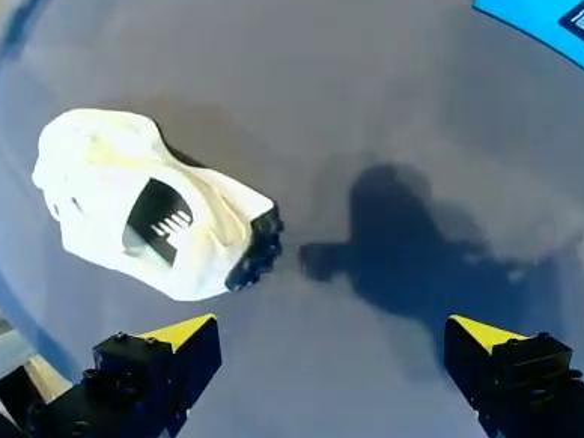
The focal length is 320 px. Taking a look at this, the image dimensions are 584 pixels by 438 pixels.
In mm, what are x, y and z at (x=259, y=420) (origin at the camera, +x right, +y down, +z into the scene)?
(-44, 231, 310)

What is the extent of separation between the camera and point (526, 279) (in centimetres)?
24.3

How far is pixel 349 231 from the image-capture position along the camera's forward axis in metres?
0.27

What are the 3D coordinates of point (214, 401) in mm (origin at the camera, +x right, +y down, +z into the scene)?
(-96, 211, 318)

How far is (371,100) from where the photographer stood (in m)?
0.26

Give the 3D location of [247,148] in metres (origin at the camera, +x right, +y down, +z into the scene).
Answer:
(-0.041, -0.063, 0.280)

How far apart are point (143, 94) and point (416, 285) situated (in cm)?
33.5

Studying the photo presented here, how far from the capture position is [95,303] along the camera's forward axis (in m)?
0.34

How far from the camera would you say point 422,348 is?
26.9 cm

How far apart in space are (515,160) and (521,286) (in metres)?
0.12

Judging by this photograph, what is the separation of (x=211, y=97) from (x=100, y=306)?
284 mm

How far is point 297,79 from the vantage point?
0.27m

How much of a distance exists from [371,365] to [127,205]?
0.26 metres

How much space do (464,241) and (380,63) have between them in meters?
0.18

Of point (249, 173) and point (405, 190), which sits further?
point (249, 173)

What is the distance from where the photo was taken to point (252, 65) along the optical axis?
0.27 meters

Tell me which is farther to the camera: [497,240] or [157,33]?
[157,33]

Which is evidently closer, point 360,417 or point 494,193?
point 494,193

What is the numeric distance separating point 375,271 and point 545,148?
0.683 feet

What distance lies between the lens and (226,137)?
28.3 centimetres

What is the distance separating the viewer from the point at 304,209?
27.6cm
